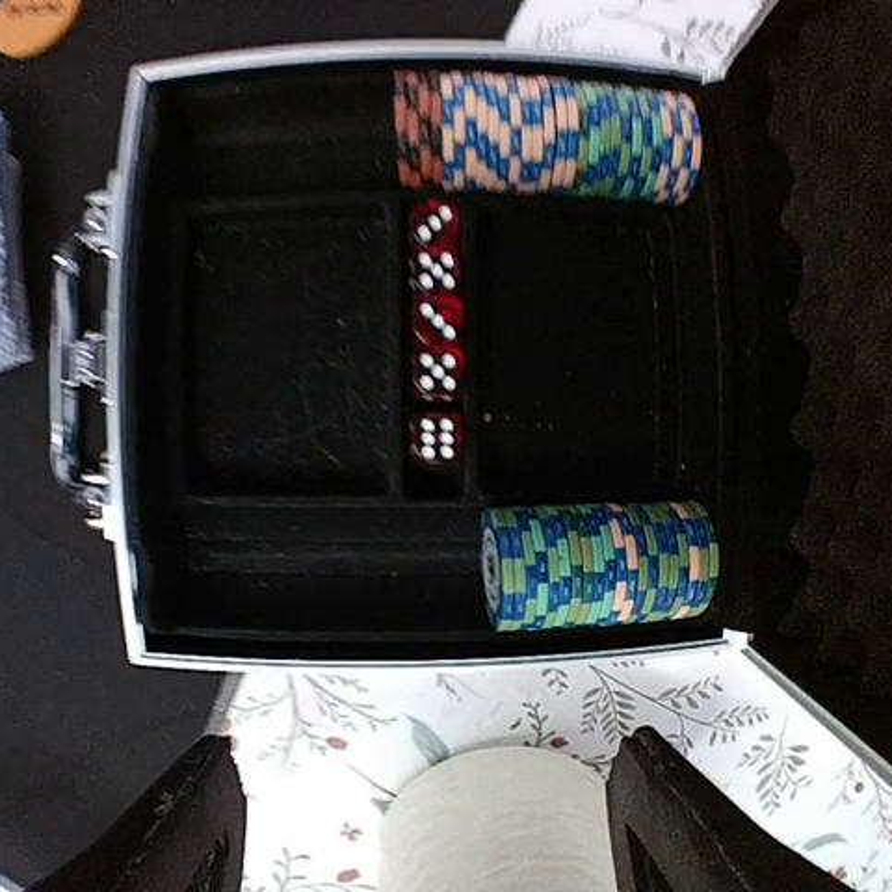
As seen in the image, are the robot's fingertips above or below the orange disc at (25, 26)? below
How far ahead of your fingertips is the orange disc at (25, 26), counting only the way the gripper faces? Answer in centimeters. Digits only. 20.3
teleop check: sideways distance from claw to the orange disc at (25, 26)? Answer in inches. left: 7.0
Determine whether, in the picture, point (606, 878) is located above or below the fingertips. below
